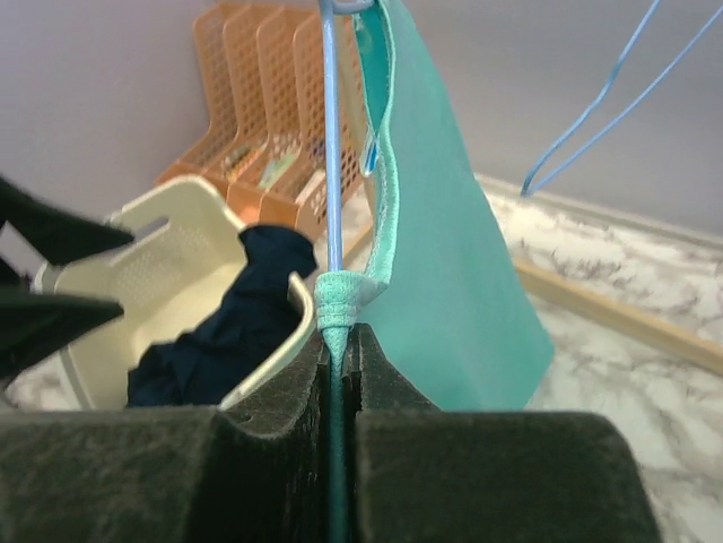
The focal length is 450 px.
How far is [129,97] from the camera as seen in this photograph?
0.79m

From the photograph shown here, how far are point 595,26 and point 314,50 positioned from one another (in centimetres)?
43.1

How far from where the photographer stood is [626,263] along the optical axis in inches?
26.10

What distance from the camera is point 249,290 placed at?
0.55 meters

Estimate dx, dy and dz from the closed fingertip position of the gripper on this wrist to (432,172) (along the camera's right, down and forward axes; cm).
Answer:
(4.1, -6.9, 7.3)

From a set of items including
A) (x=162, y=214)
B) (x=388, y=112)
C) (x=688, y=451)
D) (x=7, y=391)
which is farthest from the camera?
(x=7, y=391)

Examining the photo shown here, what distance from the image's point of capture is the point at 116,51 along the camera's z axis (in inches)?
29.37

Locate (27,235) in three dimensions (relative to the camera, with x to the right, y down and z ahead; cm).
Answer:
(-26.3, -2.9, 34.4)

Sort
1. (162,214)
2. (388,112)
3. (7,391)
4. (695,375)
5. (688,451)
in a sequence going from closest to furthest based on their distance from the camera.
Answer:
(388,112), (688,451), (695,375), (162,214), (7,391)

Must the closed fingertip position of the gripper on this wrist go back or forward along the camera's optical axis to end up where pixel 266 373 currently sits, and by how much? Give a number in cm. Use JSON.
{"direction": "forward", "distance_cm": 29.5}

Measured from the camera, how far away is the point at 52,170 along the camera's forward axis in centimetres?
72.4

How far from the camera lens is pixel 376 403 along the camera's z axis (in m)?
0.08

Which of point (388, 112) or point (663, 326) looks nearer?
point (388, 112)

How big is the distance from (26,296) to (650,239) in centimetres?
77.2

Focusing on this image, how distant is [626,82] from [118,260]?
76.0 cm

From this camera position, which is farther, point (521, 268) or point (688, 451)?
point (521, 268)

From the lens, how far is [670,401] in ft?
1.76

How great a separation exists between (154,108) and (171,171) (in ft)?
0.39

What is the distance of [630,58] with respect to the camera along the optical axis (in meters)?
0.55

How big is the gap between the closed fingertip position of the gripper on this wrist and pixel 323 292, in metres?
0.02

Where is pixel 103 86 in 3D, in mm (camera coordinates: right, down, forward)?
(-442, -317, 747)

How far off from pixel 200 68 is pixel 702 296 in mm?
955

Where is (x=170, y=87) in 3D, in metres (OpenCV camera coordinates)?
(-0.373, -0.357, 0.849)

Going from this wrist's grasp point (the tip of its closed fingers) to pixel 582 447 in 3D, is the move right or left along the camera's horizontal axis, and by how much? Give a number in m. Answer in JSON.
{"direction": "right", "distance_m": 0.023}

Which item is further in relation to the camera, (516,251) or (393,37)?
(516,251)

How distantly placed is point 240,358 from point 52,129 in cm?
51.7

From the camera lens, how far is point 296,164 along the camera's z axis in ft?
2.70
